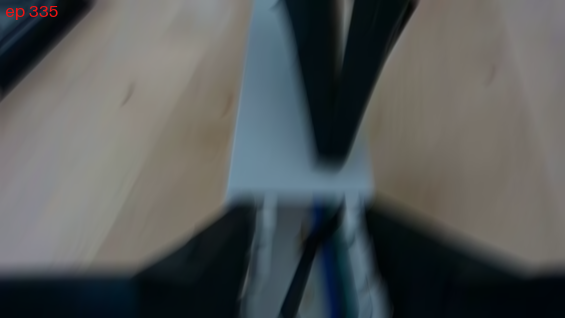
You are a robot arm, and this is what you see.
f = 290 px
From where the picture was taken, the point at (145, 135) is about 0.173m away.
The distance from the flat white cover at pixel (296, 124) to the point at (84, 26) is 0.231m.
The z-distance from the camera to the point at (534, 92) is 0.178m.
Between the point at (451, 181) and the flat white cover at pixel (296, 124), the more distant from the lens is the point at (451, 181).
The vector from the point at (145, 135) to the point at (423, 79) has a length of 0.181m.
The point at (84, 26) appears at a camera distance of 0.237m.
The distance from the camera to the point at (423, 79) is 0.188m.
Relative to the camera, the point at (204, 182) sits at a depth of 0.154m.
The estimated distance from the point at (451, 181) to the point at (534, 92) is 0.093m.
